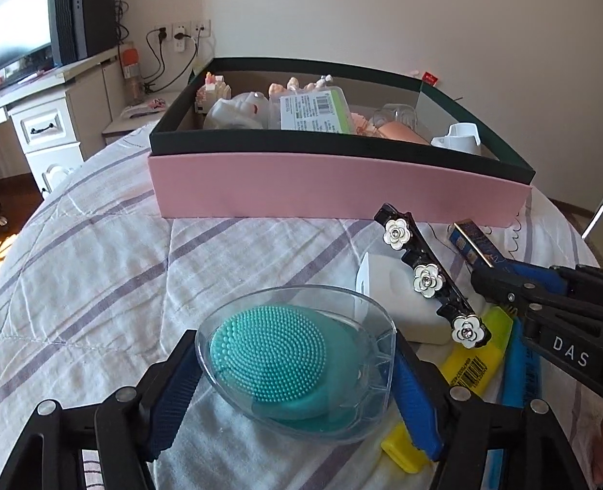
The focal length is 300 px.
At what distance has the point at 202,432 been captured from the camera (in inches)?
3.65

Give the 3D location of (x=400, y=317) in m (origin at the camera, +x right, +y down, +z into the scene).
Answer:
(0.044, 0.031, 0.123)

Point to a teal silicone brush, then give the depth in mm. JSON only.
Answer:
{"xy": [283, 363], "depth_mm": 89}

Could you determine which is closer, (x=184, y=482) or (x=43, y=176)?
(x=184, y=482)

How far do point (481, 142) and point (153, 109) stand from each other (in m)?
1.102

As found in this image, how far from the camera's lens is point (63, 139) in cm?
71.1

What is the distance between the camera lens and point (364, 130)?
0.229m

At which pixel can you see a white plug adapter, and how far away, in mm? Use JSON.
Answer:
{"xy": [389, 296], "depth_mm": 129}

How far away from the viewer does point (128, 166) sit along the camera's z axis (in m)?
0.211

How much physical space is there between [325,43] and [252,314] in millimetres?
1334

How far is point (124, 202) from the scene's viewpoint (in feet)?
0.590

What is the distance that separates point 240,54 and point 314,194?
1.231 metres

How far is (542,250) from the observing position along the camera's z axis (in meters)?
0.198

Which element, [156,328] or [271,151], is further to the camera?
[271,151]

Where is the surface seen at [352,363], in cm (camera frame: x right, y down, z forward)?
(1.8, 4.0, 9.4)

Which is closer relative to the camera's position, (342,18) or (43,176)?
(43,176)

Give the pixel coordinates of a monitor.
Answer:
[19,35]

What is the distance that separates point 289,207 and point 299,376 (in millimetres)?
116

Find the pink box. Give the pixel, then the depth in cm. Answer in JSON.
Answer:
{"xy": [336, 185], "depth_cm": 17.4}

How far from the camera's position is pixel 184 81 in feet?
3.630

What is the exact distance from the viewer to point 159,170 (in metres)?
0.153
